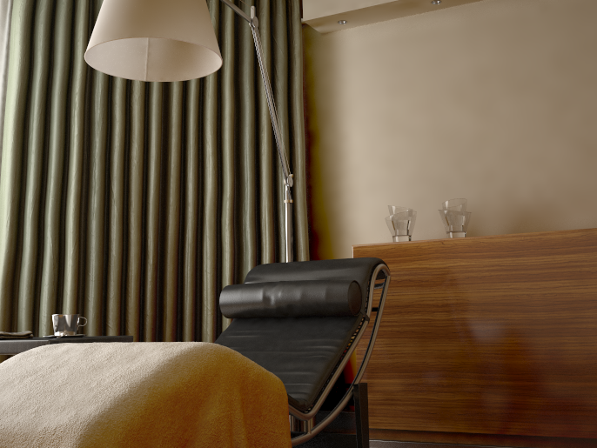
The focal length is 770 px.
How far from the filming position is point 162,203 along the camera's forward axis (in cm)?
394

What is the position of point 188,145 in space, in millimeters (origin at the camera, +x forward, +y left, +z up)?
(3959, 569, 405)

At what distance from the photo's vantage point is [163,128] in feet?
13.0

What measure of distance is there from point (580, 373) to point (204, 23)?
201 centimetres

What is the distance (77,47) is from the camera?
3.80 meters

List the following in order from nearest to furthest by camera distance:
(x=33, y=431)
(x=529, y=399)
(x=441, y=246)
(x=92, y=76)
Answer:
(x=33, y=431), (x=529, y=399), (x=441, y=246), (x=92, y=76)

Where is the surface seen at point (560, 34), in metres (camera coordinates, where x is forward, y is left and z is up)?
(3.70, -1.30, 0.93)

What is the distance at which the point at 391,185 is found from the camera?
4.06 metres

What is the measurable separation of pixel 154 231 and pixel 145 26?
1659 millimetres

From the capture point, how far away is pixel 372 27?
13.8 ft

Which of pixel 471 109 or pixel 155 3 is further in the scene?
pixel 471 109

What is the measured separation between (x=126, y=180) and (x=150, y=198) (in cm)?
16

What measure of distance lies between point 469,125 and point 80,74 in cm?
197

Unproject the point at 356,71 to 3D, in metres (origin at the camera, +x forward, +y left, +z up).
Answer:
(4.22, -0.32, 0.85)

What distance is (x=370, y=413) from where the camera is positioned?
354cm

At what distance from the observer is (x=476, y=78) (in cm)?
389

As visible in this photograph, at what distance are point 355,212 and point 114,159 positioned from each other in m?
1.29

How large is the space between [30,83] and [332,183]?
5.43 ft

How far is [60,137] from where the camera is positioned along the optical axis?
3711 millimetres

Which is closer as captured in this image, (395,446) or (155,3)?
(155,3)

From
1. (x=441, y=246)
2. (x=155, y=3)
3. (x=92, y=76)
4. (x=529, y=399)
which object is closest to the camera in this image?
(x=155, y=3)

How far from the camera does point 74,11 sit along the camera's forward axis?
3885 mm

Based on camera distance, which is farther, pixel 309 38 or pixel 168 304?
pixel 309 38
